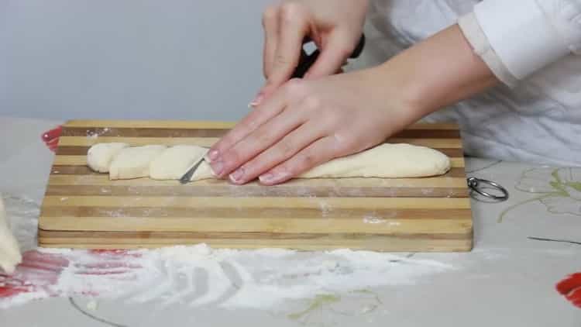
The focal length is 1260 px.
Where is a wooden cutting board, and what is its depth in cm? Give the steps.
Location: (249, 204)
Endpoints: (45, 194), (469, 210)
Span in the image = sqrt((469 - 45)**2 + (210 - 194)**2) = 424 px
Actual span ~ 33.0 cm
Depth = focal length * actual span / span in the image = 1260 * 33.0 / 424 = 98.1 cm
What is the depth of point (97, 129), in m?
1.10
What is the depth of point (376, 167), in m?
1.02
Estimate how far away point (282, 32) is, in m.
1.10
